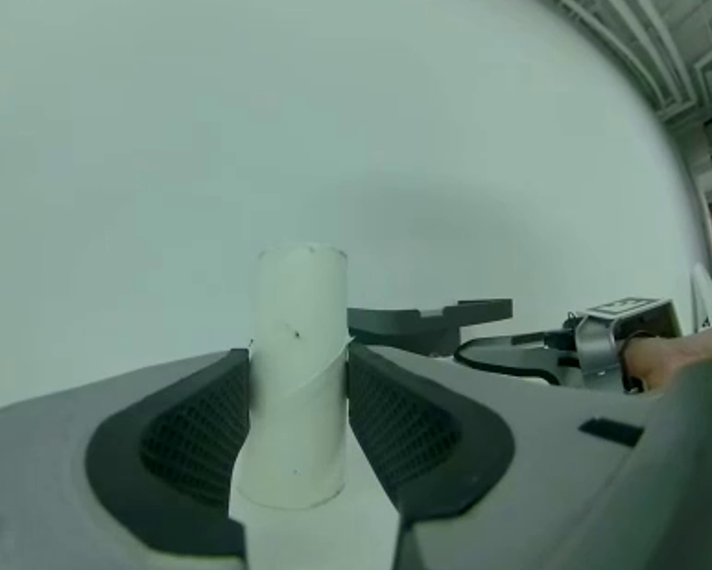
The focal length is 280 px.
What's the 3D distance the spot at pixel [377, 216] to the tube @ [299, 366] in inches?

about 10.4in

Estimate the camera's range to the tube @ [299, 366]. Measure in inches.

about 4.5in

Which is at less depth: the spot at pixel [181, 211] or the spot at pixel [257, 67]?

the spot at pixel [181, 211]

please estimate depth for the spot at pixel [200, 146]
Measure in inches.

about 10.0in

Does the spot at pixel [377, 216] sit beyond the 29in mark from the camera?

no

